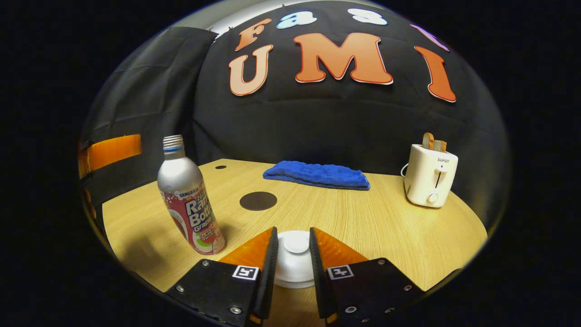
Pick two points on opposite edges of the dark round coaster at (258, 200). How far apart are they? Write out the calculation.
True size ≈ 10.1 cm
Opposite edges: (239, 200), (277, 200)
Size in pixels = 277 − 239 = 38 px
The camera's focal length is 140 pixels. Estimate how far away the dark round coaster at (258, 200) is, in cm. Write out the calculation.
Depth = focal length × true size ÷ size in pixels = 140 × 10.1 ÷ 38 = 37.2 cm
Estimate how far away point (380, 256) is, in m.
0.158
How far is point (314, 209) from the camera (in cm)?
32.6
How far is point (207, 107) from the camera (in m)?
0.797
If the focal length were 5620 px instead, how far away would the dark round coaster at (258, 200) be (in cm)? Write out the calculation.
Depth = focal length × true size ÷ size in pixels = 5620 × 10.1 ÷ 38 = 1493.7 cm
